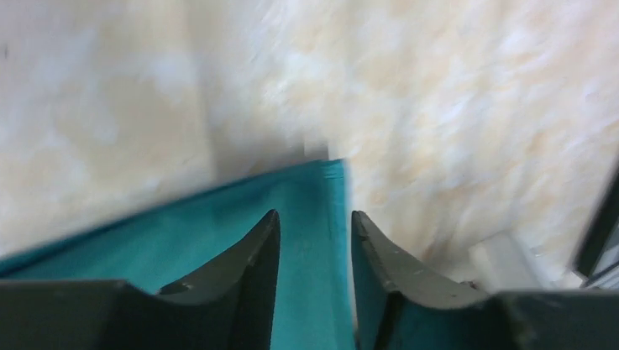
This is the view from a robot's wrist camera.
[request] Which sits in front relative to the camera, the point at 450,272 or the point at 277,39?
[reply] point at 277,39
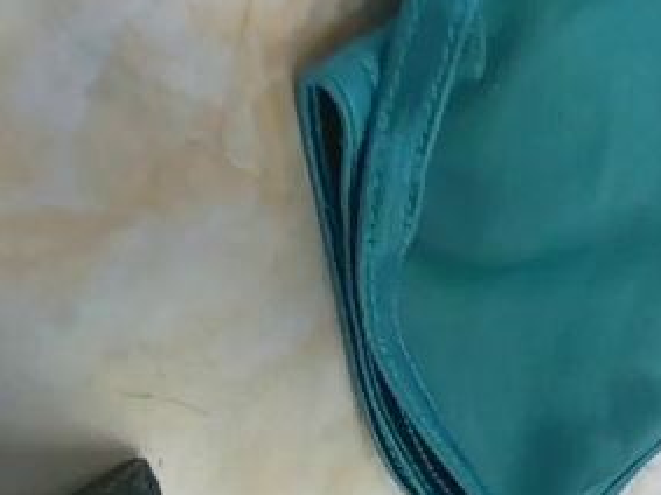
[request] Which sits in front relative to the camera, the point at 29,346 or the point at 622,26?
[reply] point at 29,346
